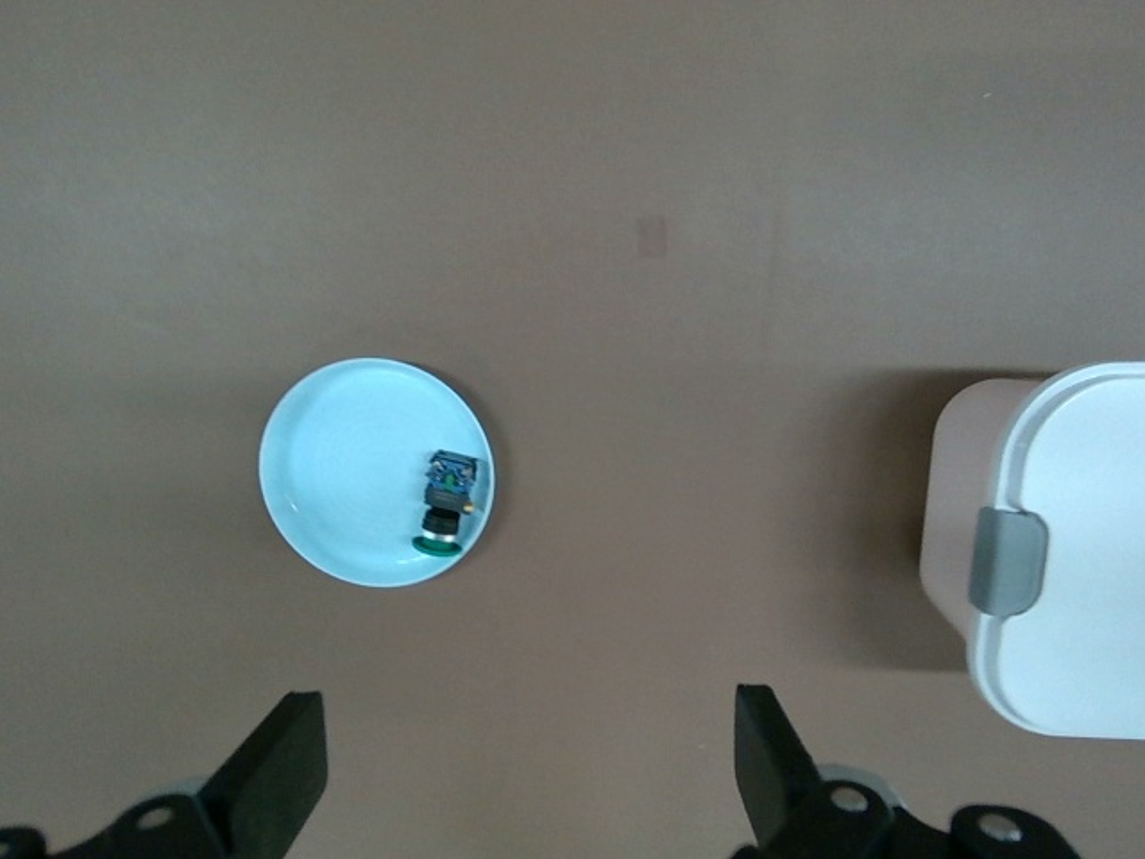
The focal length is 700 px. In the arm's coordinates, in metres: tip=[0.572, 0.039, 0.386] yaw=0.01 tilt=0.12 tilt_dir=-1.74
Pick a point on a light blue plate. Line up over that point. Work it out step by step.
Light blue plate: pixel (340, 466)
Where the gripper would land: (575, 416)
Error right in the image ≈ -0.190 m
Error up in the image ≈ -0.036 m
Image right, in the arm's axes = (cos(yaw), sin(yaw)) = (cos(0.01), sin(0.01)) = (1.000, 0.010)
Image up, in the arm's axes = (-sin(yaw), cos(yaw)) = (-0.010, 1.000)
Move = error right × image right + error up × image up = -0.190 × (1.000, 0.010) + (-0.036) × (-0.010, 1.000) = (-0.190, -0.038) m
New position = tip + move = (0.572, 0.039) + (-0.190, -0.038) = (0.382, 0.001) m
Length of the move = √((-0.190)² + (-0.038)²) = 0.194 m
Lined up already (within 0.02 m)? 0.194 ≥ 0.02, so no
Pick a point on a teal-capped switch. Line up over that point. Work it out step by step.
Teal-capped switch: pixel (446, 500)
Where the gripper would land: (575, 416)
Error right in the image ≈ -0.100 m
Error up in the image ≈ -0.058 m
Image right, in the arm's axes = (cos(yaw), sin(yaw)) = (cos(0.01), sin(0.01)) = (1.000, 0.010)
Image up, in the arm's axes = (-sin(yaw), cos(yaw)) = (-0.010, 1.000)
Move = error right × image right + error up × image up = -0.100 × (1.000, 0.010) + (-0.058) × (-0.010, 1.000) = (-0.099, -0.059) m
New position = tip + move = (0.572, 0.039) + (-0.099, -0.059) = (0.473, -0.020) m
Length of the move = √((-0.099)² + (-0.059)²) = 0.115 m
Lined up already (within 0.02 m)? 0.115 ≥ 0.02, so no
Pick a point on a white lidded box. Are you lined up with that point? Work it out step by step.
White lidded box: pixel (1074, 537)
Where the gripper would land: (575, 416)
Error right in the image ≈ 0.294 m
Error up in the image ≈ -0.051 m
Image right, in the arm's axes = (cos(yaw), sin(yaw)) = (cos(0.01), sin(0.01)) = (1.000, 0.010)
Image up, in the arm's axes = (-sin(yaw), cos(yaw)) = (-0.010, 1.000)
Move = error right × image right + error up × image up = 0.294 × (1.000, 0.010) + (-0.051) × (-0.010, 1.000) = (0.295, -0.048) m
New position = tip + move = (0.572, 0.039) + (0.295, -0.048) = (0.867, -0.009) m
Length of the move = √(0.295² + (-0.048)²) = 0.299 m
Lined up (within 0.02 m)? 0.299 ≥ 0.02, so no
